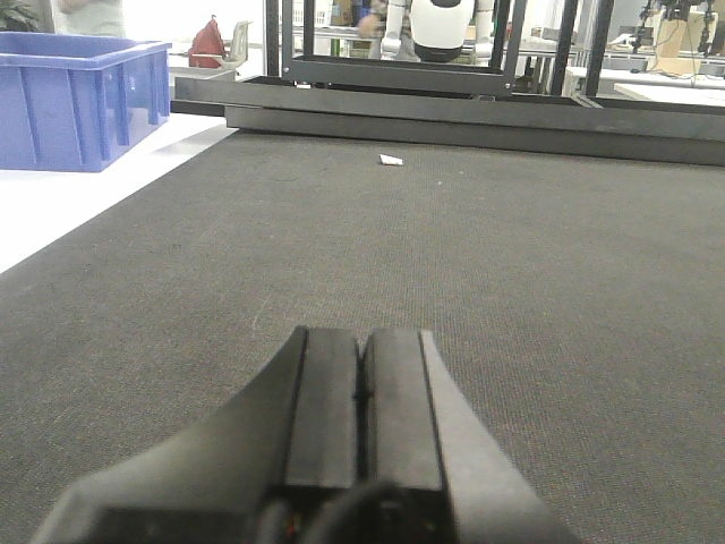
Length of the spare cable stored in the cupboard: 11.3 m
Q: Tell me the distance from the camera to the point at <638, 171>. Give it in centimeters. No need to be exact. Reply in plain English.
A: The point at <638, 171> appears at a camera distance of 87 cm.
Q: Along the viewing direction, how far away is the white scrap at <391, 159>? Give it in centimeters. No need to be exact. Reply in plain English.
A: The distance from the camera to the white scrap at <391, 159> comes out to 86 cm.
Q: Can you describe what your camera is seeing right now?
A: My closed gripper points out over a dark grey textured surface with a small white scrap on it, with a blue plastic crate off to the left and a dark metal frame and a white robot in the background.
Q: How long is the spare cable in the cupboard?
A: 11.3 m
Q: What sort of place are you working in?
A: I'm in what looks like a workshop or lab, with workbenches and equipment in the background.
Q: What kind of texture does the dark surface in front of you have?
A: Fine, ribbed and fabric-like
